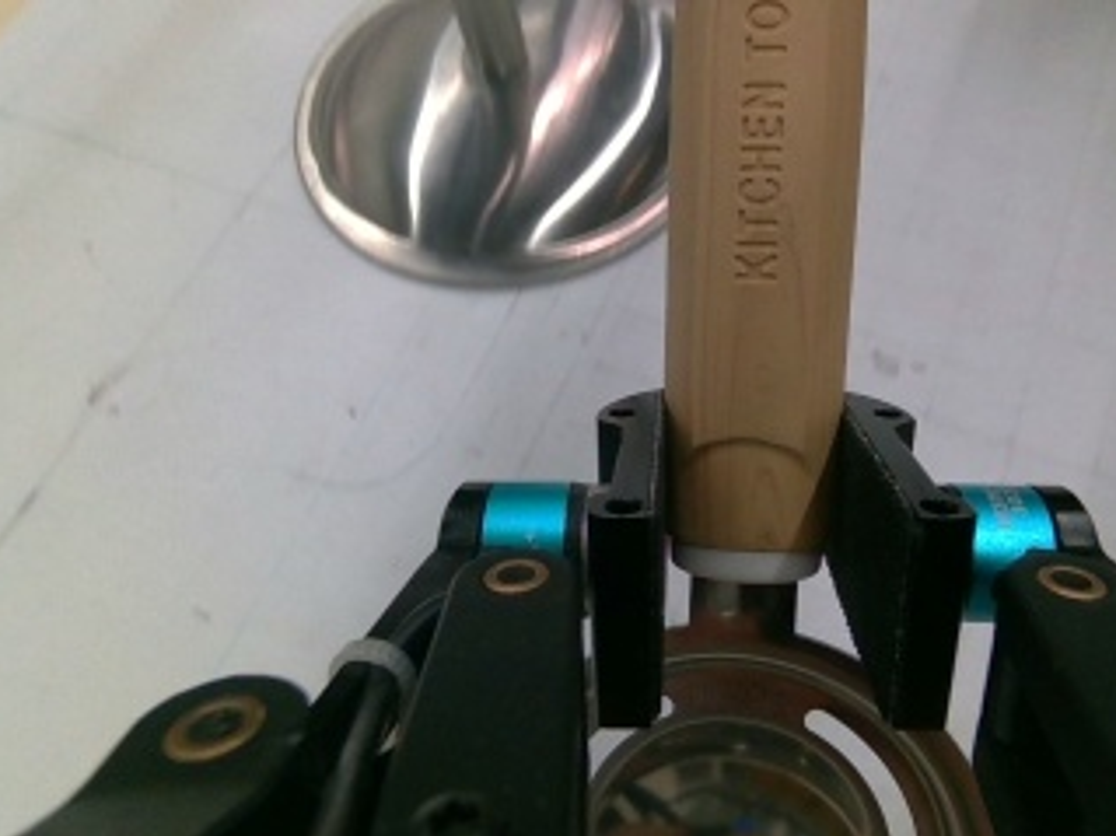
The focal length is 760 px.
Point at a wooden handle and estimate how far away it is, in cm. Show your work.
Location: (771, 54)
Edge pixels: (668, 285), (846, 292)
Apparent size = sqrt((846 - 668)^2 + (292 - 285)^2) = 178 px
Actual size ≈ 2.0 cm
Depth = focal length * actual size / apparent size = 760 * 2.0 / 178 = 8.5 cm
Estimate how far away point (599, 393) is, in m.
0.22
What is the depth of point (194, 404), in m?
0.22
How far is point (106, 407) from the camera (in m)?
0.22
